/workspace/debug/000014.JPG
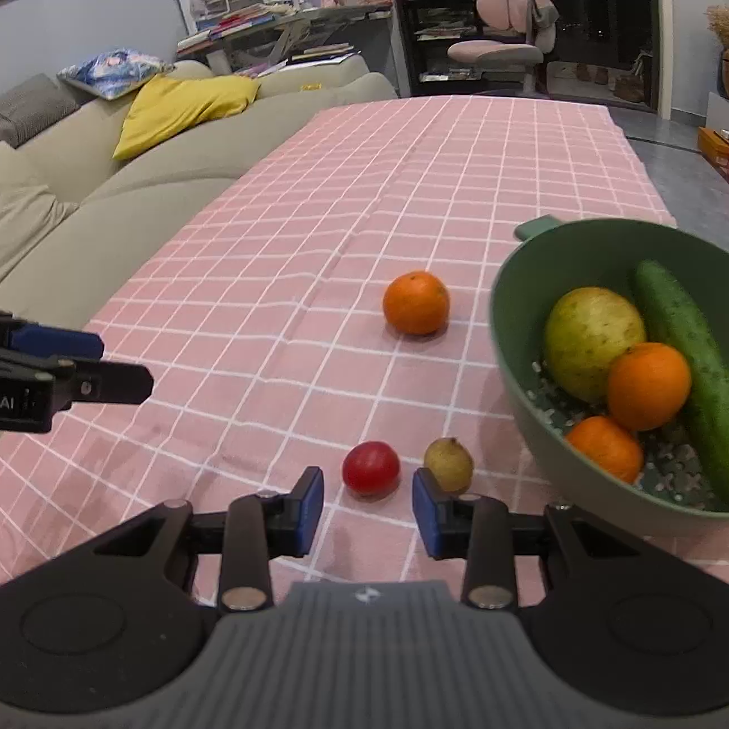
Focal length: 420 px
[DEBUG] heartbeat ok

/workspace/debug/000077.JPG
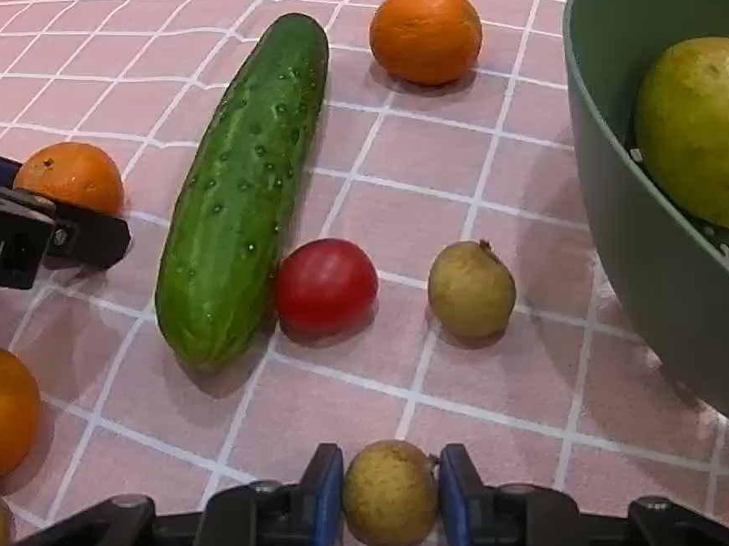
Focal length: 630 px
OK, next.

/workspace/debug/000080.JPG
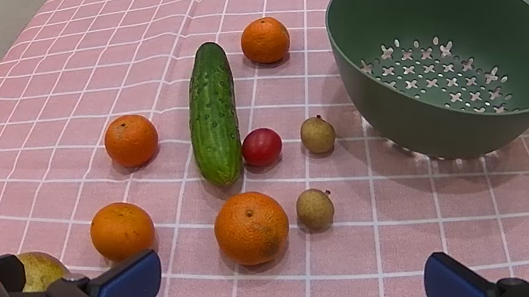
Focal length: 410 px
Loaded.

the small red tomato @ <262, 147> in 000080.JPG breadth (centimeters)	3.0
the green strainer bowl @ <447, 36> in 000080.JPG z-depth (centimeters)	38.3
